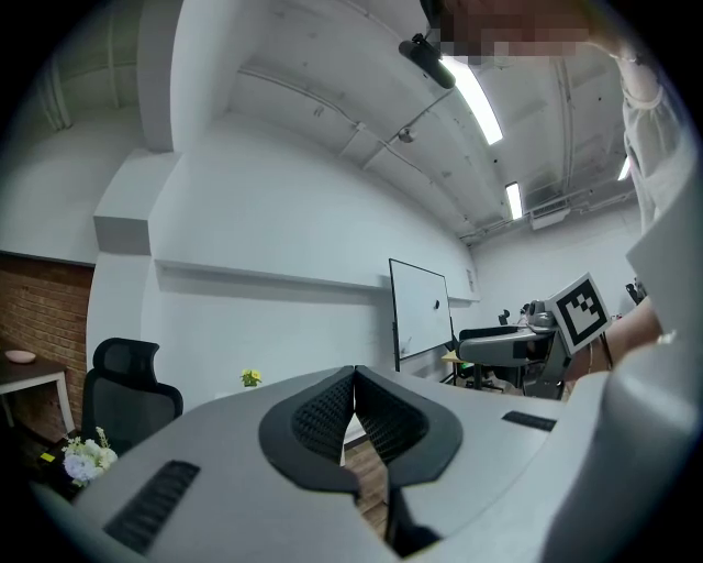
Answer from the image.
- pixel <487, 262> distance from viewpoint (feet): 12.3
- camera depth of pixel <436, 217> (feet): 10.1
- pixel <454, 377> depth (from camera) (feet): 6.4
